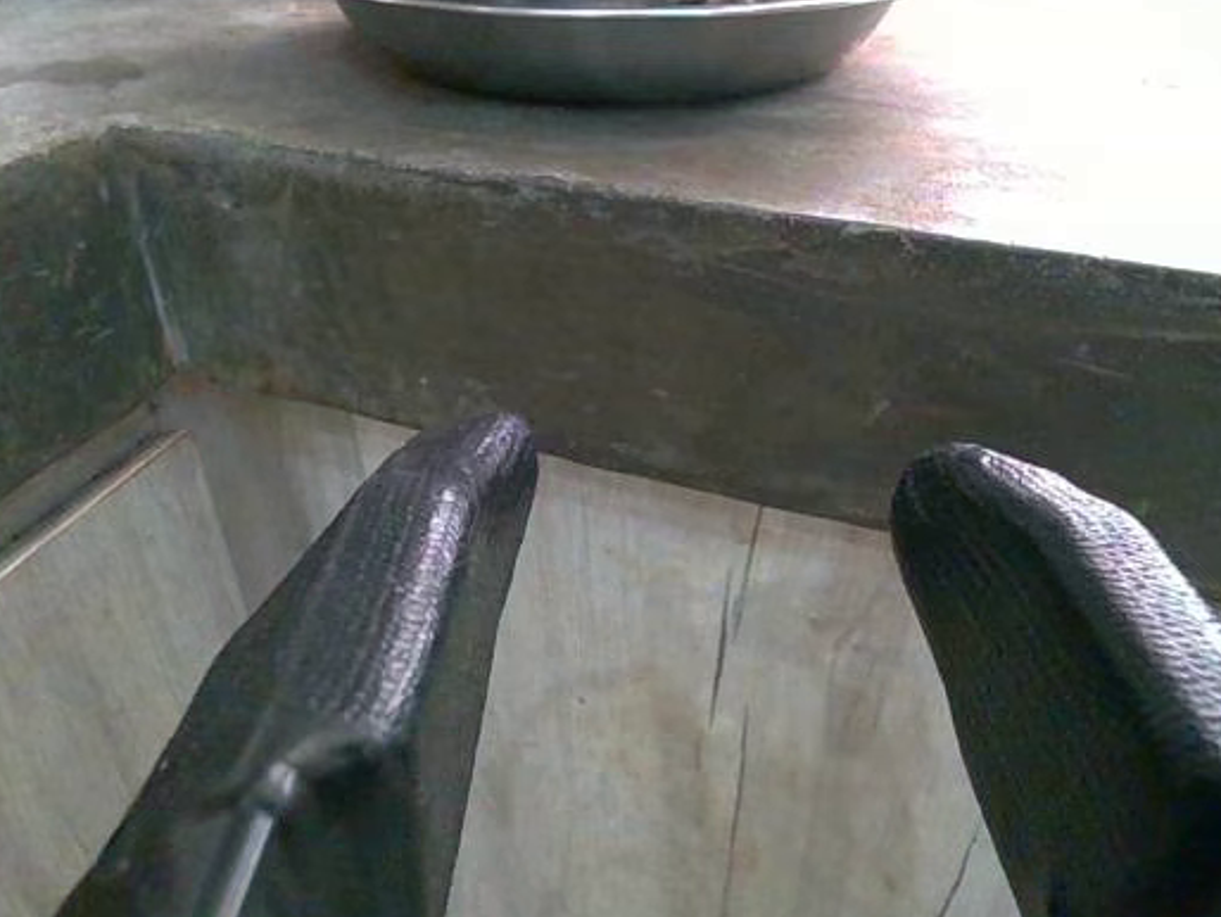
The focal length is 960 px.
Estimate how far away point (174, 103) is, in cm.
25.2
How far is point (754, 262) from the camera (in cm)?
20.0
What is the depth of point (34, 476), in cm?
23.4
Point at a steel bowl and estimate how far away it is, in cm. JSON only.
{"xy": [773, 32], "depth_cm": 23.3}
